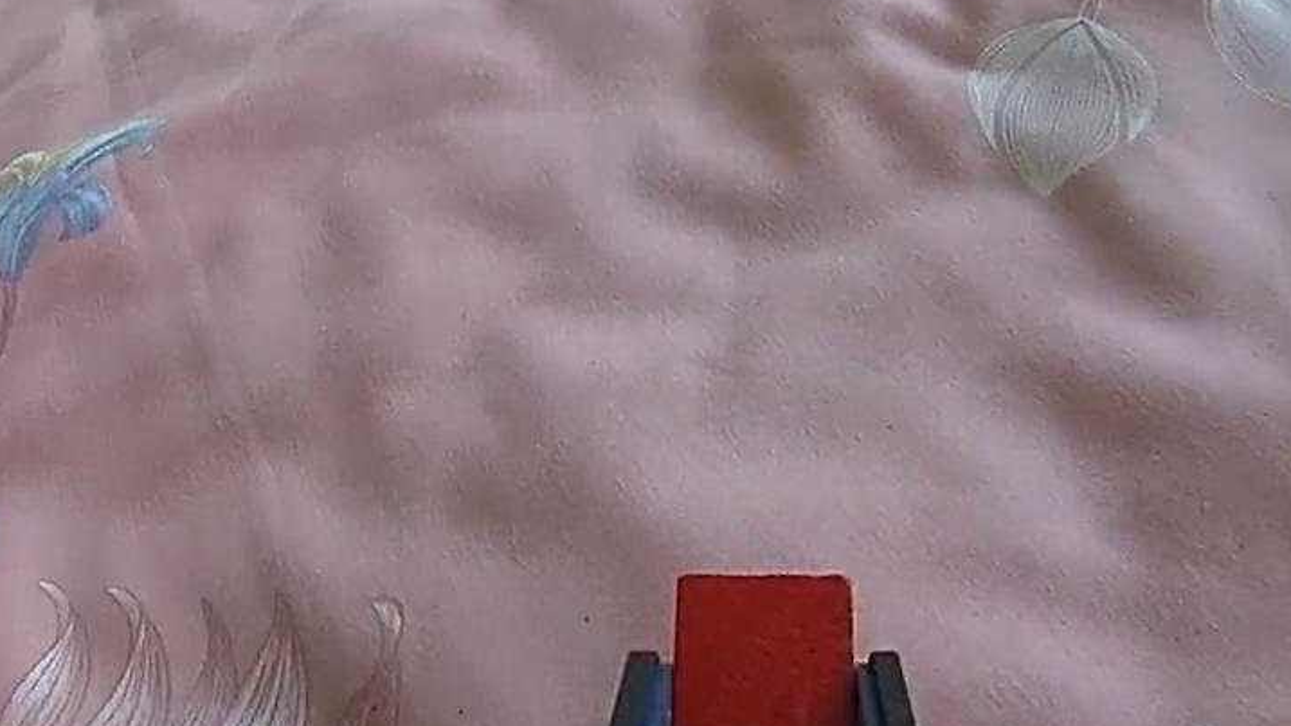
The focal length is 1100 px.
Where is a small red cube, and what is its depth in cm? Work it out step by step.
Position in the image: (764, 649)
Endpoints: (674, 660), (854, 660)
Span in pixels = 854 - 674 = 180 px
Physical span ~ 2.0 cm
Depth = focal length * physical span / span in pixels = 1100 * 2.0 / 180 = 12.2 cm
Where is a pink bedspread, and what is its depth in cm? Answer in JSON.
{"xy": [575, 15], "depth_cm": 29.2}
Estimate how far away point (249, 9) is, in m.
0.309
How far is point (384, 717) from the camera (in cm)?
18.6
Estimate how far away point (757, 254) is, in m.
0.242
